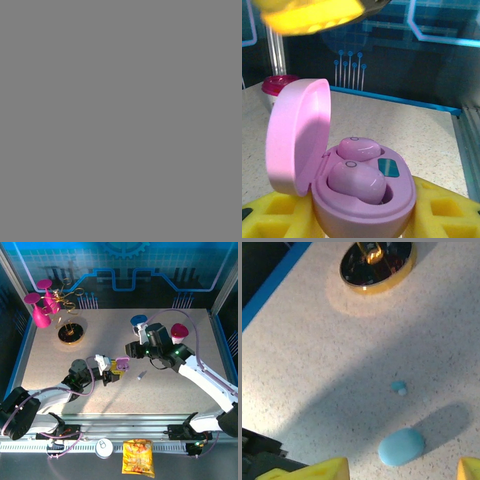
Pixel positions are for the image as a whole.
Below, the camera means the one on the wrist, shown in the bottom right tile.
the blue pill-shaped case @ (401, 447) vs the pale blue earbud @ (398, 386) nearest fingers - The blue pill-shaped case
